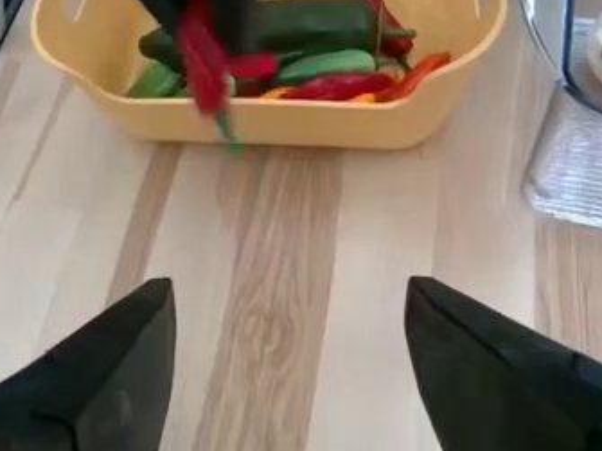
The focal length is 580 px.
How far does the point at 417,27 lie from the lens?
33.1 cm

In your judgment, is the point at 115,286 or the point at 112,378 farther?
the point at 115,286

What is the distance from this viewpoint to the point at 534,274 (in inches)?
10.65

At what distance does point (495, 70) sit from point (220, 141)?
0.15 meters

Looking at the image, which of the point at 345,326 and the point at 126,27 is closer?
the point at 345,326

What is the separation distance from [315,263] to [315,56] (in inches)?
4.17

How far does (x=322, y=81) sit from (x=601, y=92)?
5.52 inches

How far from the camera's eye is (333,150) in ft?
1.00

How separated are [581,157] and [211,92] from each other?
0.20 metres

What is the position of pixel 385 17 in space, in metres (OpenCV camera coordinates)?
(0.045, -0.113, 0.319)

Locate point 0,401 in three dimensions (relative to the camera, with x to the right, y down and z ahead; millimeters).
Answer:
(-32, 19, 60)

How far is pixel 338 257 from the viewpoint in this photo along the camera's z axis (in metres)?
0.28

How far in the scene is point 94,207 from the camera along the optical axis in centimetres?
30.0

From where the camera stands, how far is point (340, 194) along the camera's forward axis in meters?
0.29

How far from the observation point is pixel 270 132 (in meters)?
0.28

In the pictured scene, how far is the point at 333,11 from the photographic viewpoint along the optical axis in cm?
29.8

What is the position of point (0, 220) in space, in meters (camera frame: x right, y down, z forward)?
(-0.162, -0.003, 0.300)

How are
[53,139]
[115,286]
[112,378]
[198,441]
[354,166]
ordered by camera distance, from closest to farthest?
1. [112,378]
2. [198,441]
3. [115,286]
4. [354,166]
5. [53,139]

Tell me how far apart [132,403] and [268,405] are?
18.5cm

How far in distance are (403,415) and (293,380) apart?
4.7 cm

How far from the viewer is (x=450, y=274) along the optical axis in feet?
0.90

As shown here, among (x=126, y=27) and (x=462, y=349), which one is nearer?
(x=462, y=349)

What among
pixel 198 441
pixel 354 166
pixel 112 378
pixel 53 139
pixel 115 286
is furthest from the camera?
pixel 53 139
